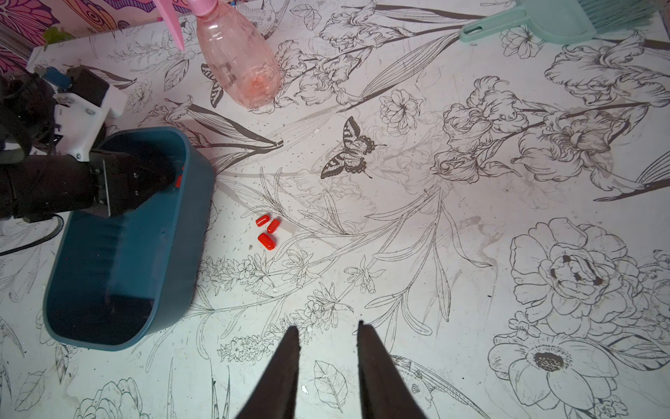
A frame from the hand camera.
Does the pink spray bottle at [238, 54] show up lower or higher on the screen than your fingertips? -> The pink spray bottle at [238, 54] is higher in the photo.
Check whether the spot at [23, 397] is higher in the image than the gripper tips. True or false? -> False.
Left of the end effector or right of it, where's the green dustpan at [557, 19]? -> Right, as far as I can tell.
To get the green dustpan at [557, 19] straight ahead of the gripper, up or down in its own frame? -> For pointing at the green dustpan at [557, 19], the required vertical shift in the end effector's frame is up.
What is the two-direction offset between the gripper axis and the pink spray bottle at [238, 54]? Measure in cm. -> You'd move 11.5 centimeters to the left and 11.3 centimeters up.
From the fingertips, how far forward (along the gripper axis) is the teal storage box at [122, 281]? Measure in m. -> The teal storage box at [122, 281]: 0.190 meters.
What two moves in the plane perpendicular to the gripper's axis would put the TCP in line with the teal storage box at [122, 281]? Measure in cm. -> In the gripper's own frame, pointing the fingers straight at the teal storage box at [122, 281] calls for a shift of 29.7 centimeters to the left and 15.3 centimeters down.
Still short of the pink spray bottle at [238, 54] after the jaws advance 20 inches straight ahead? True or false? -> False
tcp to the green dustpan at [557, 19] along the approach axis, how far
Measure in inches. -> Close to 11.5 inches.
